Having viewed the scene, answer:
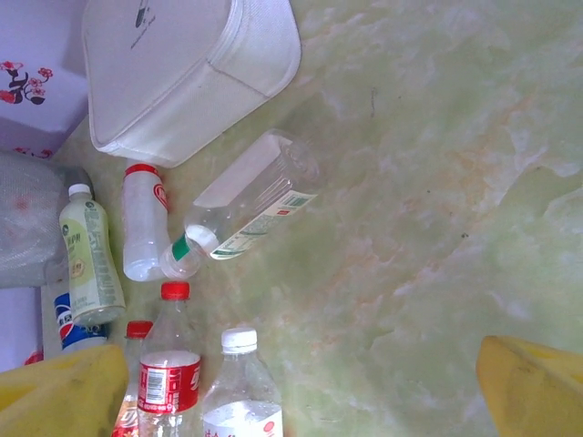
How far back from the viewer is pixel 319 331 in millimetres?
313

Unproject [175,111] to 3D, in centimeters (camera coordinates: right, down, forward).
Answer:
(-11.8, -10.7, 35.0)

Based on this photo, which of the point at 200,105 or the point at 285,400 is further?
the point at 200,105

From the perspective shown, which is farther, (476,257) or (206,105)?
(206,105)

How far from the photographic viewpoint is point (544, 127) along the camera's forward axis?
8.94 inches

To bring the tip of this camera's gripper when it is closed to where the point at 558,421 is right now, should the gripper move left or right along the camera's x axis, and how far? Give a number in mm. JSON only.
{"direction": "right", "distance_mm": 47}

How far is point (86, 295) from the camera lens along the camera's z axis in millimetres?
461

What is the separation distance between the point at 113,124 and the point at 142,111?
5.5cm

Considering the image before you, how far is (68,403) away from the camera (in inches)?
2.86

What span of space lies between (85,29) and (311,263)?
421 mm

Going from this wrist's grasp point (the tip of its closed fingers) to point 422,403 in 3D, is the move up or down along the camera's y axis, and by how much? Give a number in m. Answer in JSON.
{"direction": "down", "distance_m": 0.098}

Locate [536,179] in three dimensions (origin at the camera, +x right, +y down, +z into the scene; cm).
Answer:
(15.7, -2.5, 22.7)

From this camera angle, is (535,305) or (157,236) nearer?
(535,305)

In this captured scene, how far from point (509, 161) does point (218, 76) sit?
245 mm

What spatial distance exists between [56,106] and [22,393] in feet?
2.40

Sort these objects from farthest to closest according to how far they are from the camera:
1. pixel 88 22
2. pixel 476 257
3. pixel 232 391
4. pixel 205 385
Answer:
pixel 88 22 > pixel 205 385 > pixel 232 391 > pixel 476 257

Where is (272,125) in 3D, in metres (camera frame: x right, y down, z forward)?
(-0.022, -0.098, 0.368)

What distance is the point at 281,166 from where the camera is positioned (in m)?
0.27

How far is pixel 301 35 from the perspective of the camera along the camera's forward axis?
0.36m

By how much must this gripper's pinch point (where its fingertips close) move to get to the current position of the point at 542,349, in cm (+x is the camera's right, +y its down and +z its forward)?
(5.6, -0.6, -1.2)

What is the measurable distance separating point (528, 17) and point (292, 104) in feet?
0.66

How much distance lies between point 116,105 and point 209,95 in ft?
0.42

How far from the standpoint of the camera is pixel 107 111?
0.40m

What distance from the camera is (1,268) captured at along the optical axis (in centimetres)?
49.7

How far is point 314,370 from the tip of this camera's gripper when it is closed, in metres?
0.24

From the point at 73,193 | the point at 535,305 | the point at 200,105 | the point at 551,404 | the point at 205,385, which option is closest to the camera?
the point at 551,404

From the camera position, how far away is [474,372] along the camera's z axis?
23.8 centimetres
